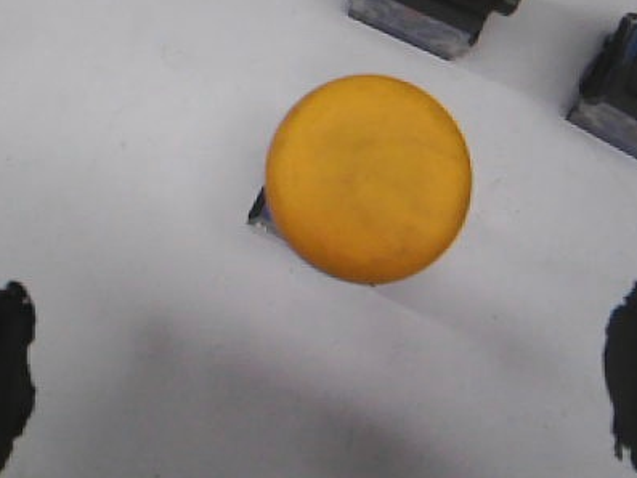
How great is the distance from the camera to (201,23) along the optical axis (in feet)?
0.703

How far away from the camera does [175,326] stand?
0.683 ft

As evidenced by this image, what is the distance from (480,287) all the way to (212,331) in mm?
73

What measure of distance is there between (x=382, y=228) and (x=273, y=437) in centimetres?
8.9

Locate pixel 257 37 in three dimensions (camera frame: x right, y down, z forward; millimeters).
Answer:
(-17, -56, 215)

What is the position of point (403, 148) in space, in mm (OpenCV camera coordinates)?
(15, -16, 141)

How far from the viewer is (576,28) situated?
223mm

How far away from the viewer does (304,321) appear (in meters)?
0.211

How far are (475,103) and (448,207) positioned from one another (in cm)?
8.7

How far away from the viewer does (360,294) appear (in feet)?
0.698

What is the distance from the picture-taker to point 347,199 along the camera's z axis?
0.140 metres

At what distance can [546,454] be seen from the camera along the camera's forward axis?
0.214 meters

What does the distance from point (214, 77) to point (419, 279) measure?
79 mm

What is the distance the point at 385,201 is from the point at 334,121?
1.7 cm

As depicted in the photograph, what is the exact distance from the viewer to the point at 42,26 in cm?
21.1

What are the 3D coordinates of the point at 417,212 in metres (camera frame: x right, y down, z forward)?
(0.018, -0.005, 0.141)

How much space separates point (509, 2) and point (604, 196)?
68mm

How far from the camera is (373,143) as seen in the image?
14.1 cm
